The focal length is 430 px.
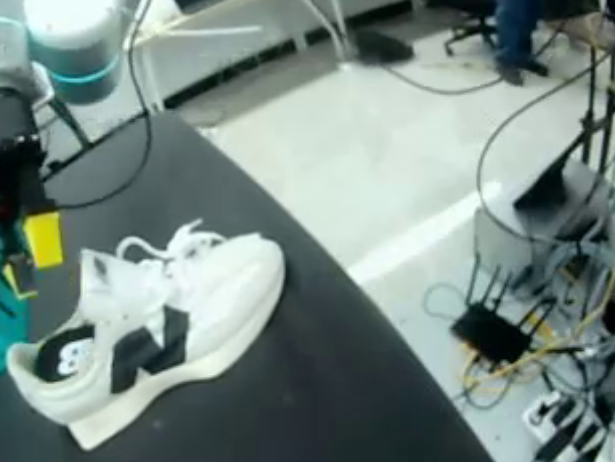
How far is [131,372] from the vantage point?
0.335 meters

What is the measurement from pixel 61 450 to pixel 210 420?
0.587ft

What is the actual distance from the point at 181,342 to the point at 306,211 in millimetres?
1467

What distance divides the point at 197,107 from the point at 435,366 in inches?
106.95

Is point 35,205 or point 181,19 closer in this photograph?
point 35,205

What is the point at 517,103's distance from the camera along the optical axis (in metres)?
2.089

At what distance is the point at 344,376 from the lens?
1.129ft

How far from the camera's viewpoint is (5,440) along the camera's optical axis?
0.367 metres

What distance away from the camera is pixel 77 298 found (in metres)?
0.527

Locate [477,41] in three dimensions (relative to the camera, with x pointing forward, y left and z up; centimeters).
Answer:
(285.1, -133.1, 149.4)

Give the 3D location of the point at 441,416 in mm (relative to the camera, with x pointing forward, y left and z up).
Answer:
(296, -109, -137)

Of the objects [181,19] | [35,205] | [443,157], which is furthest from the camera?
[181,19]

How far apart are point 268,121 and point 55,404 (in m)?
2.394

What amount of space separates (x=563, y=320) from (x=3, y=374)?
4.001 ft

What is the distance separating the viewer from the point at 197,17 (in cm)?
243.6

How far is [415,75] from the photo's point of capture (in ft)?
8.508

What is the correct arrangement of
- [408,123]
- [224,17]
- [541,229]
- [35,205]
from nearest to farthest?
[35,205], [541,229], [408,123], [224,17]

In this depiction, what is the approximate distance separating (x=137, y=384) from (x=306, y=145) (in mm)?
1971

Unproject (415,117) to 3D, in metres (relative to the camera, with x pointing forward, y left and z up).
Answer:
(2.182, -0.584, 0.620)

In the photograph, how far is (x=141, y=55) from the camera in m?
2.761

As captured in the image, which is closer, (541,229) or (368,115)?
(541,229)

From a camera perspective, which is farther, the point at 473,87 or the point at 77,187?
the point at 473,87

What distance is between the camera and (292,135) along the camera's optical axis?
92.32 inches
